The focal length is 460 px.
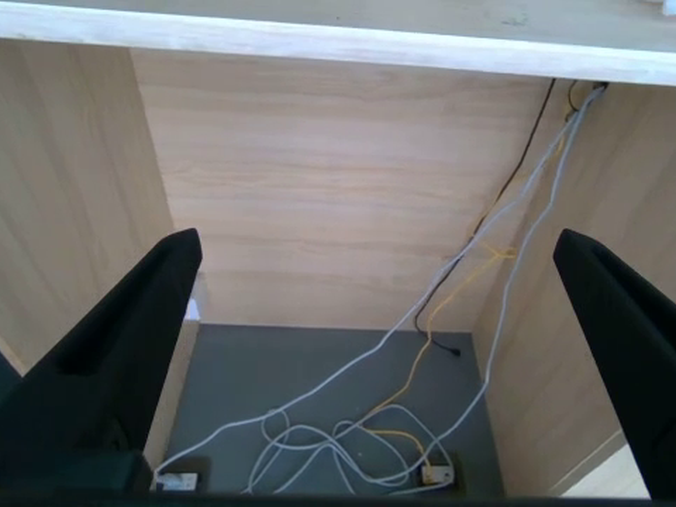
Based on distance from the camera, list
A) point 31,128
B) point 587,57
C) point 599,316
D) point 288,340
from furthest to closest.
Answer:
point 288,340 > point 31,128 > point 587,57 > point 599,316

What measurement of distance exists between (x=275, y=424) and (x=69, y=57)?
80.5cm

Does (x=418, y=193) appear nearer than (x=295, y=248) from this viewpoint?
Yes

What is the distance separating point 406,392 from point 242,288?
0.458 metres

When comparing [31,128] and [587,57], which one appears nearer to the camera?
[587,57]

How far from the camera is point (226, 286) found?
1114 millimetres

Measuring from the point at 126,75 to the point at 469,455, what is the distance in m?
0.995

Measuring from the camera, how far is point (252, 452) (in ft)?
3.358

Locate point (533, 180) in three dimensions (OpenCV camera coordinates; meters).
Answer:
(0.369, -0.135, 0.885)

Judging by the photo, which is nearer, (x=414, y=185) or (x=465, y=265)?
(x=414, y=185)

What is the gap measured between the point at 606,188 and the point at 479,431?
0.633 metres

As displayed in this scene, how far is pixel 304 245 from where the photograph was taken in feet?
3.347

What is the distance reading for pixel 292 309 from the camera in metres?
1.168

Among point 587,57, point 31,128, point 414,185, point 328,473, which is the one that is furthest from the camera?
point 328,473

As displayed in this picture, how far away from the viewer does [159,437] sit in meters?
1.007

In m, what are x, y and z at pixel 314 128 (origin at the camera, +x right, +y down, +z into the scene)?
(-0.037, -0.214, 0.829)

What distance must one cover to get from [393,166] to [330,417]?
1.910ft

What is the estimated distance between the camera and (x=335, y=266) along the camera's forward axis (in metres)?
1.066

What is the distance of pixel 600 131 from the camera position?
2.383 feet

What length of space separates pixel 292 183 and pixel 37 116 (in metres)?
0.451

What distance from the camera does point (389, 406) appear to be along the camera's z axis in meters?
1.095

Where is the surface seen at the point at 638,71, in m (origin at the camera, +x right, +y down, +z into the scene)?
(0.157, -0.095, 0.245)

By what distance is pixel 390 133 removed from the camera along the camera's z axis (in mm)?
834
